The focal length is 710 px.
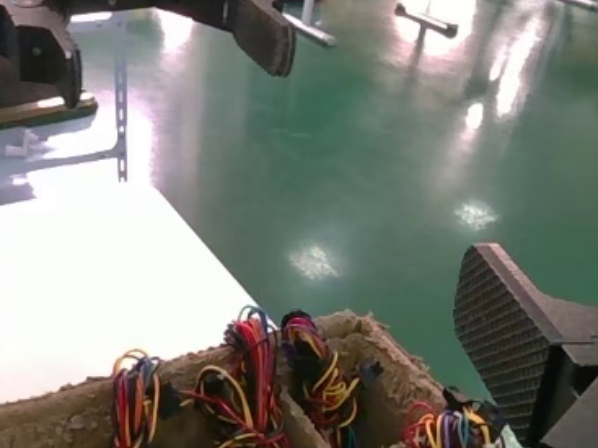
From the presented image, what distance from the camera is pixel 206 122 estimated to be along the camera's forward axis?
2916 millimetres

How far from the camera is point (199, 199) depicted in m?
2.419

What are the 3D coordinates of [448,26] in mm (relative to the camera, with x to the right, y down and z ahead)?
(801, -1087, 4095)

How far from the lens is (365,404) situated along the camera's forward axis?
1.691 feet

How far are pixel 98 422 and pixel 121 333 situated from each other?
386 millimetres

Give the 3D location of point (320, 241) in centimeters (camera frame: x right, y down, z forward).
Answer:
(5.6, 5.6, 226.4)

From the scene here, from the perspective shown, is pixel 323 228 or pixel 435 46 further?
pixel 435 46

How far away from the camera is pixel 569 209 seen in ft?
8.466

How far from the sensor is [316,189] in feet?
8.319

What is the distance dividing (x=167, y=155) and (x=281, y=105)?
0.662m

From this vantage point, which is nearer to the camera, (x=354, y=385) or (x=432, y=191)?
(x=354, y=385)

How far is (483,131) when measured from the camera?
3036 mm

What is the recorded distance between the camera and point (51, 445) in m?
0.417

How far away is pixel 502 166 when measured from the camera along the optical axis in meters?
2.793

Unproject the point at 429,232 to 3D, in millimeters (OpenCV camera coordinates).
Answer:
(401, 26, 2366)

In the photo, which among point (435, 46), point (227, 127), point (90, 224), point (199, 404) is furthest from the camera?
point (435, 46)

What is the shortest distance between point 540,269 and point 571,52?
209.8cm

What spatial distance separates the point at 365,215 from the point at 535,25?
2469 millimetres

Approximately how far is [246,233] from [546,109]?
5.504 ft

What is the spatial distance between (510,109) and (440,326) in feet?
5.182

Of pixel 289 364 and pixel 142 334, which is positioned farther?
pixel 142 334

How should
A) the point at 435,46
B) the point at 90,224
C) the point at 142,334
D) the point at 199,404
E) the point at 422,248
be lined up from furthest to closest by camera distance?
the point at 435,46 → the point at 422,248 → the point at 90,224 → the point at 142,334 → the point at 199,404

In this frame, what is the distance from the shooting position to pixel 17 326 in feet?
2.613
